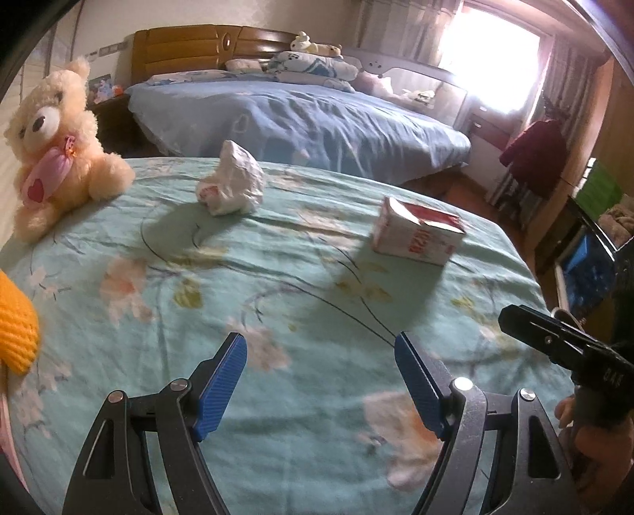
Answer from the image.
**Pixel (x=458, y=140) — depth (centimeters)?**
114.8 cm or so.

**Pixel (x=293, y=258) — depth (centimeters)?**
20.3 cm or so.

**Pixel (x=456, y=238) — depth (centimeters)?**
21.0 cm or so.

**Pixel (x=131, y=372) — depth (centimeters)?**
10.8 cm or so.

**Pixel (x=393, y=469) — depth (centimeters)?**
10.4 cm or so.

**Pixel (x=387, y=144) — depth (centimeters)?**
56.9 cm or so.

